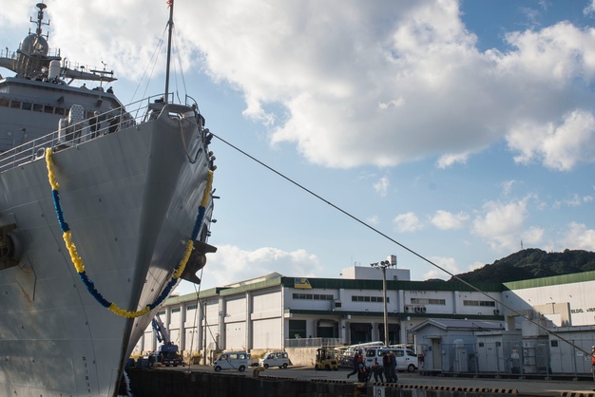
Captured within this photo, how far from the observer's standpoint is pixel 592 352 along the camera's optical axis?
17.5m

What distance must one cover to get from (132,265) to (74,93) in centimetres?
1258

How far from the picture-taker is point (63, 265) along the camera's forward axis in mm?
12287

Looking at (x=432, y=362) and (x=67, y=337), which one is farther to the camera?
(x=432, y=362)

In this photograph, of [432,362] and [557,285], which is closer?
[432,362]

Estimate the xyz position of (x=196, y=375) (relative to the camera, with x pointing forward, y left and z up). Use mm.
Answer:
(27969, 4676, -8150)

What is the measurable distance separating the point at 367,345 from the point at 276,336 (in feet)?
44.6

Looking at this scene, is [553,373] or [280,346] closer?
[553,373]

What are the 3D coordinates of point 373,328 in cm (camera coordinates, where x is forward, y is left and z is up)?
(4655, -569, -983)

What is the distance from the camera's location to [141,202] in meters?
11.2

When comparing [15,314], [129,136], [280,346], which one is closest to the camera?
[129,136]

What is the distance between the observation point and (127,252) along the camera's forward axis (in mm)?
11470

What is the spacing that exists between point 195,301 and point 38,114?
115ft

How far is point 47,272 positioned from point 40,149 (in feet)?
9.10

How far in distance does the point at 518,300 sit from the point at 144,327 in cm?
3962

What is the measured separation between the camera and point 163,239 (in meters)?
11.9

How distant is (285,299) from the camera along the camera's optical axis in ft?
143

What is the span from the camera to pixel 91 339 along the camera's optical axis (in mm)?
12022

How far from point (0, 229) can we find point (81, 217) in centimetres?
221

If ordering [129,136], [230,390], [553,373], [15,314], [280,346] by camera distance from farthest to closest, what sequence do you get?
[280,346] → [230,390] → [553,373] → [15,314] → [129,136]

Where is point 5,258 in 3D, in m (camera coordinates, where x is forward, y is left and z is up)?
(12.72, 6.23, -1.29)

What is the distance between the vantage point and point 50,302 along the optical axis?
1260 centimetres

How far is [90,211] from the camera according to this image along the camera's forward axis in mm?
11909
